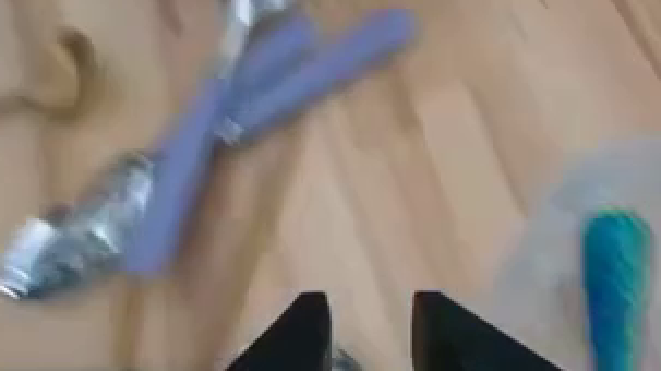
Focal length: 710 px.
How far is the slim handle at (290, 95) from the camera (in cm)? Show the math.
Actual span ≈ 9.4 cm
Opposite edges: (223, 141), (414, 14)
Span in the image = √((414 − 223)² + (141 − 14)²) = 229 px
Distance from the camera = focal length × actual span / span in the image = 710 × 9.4 / 229 = 29.1 cm
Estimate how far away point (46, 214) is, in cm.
29.9
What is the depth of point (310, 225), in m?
0.274
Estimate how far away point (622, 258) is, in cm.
21.0
